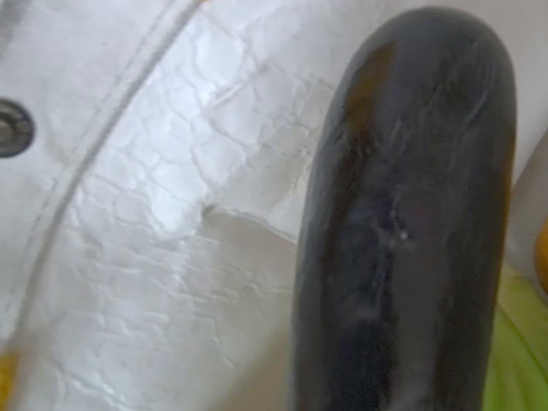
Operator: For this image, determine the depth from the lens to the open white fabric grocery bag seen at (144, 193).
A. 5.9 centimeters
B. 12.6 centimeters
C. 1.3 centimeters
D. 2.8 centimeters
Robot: B
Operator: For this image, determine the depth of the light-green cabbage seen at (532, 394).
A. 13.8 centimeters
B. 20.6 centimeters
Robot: A
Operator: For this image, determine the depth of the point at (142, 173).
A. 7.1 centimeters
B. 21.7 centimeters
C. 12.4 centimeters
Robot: C
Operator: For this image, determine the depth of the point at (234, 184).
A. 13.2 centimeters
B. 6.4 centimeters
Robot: A
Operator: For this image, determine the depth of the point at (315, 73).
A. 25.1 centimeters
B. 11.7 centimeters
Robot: B
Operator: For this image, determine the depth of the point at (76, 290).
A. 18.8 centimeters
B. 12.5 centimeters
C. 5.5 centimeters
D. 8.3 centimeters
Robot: B
